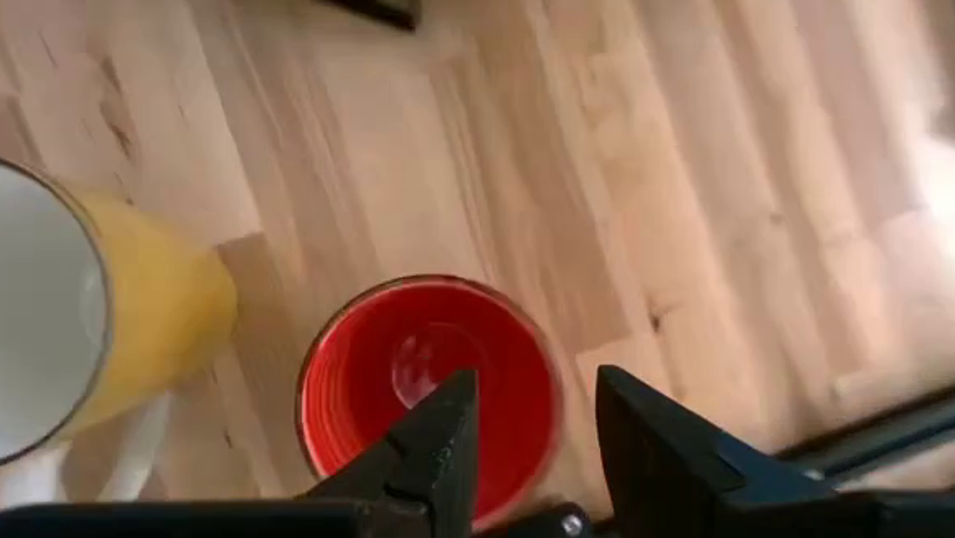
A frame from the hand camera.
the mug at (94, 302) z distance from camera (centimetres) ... 15.3
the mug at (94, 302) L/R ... left
